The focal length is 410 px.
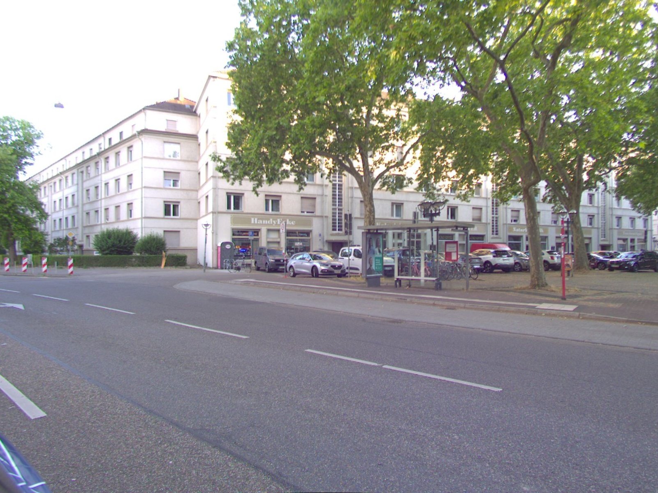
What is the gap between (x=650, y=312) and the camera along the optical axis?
10.1 meters

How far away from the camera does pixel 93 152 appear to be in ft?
178

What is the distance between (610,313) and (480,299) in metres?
3.44

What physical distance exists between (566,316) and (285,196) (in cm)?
3047

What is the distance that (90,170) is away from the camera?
5385 cm

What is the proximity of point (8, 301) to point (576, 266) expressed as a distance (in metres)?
31.1

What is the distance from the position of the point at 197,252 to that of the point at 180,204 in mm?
5244

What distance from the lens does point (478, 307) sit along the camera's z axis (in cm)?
1207

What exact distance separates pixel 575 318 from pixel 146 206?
40.4 m

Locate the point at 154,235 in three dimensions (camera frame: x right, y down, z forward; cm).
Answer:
(-1780, -111, 4186)

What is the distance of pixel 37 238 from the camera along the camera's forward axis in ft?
156

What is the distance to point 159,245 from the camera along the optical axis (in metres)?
36.5

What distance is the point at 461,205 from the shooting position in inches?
1881

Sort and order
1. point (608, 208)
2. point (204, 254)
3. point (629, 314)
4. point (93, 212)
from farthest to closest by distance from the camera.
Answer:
point (608, 208)
point (93, 212)
point (204, 254)
point (629, 314)

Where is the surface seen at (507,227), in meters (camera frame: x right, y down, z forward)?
(22.21, -2.28, 50.98)

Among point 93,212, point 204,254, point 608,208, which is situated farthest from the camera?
point 608,208

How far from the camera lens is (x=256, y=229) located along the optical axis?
122 ft

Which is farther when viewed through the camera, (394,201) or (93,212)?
(93,212)

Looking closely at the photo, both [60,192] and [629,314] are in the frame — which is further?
[60,192]

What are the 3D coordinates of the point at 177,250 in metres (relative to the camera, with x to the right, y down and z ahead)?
(-15.82, 0.39, 42.78)

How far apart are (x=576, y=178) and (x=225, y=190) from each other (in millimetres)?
27270

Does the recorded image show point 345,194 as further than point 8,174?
No

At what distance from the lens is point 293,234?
43996 millimetres
